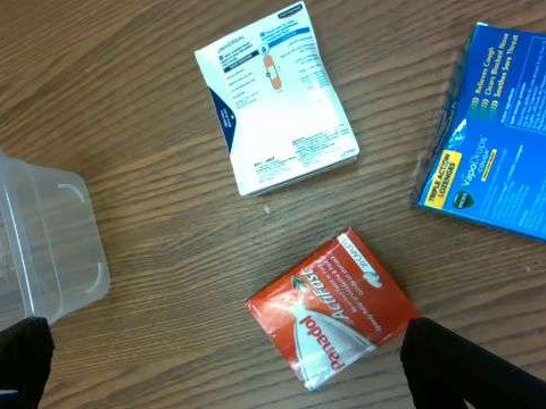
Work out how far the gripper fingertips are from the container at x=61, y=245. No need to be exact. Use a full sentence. From the end effector fingertips to the container at x=61, y=245 it is 19 centimeters.
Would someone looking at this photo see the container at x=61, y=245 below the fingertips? No.
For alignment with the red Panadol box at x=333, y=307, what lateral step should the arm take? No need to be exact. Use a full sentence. Measured left/right from the fingertips, the red Panadol box at x=333, y=307 sits 7 centimeters right.
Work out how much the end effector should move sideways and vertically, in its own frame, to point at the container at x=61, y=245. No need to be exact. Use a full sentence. It's 11 centimeters left and 6 centimeters down in the gripper's frame.
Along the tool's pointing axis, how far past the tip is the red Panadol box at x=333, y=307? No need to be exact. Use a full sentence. Measured along the approach axis, the fingertips are short of the red Panadol box at x=333, y=307 by 11 centimeters.
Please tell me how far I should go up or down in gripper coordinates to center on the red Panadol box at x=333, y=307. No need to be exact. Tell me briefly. It's 9 centimeters down in the gripper's frame.
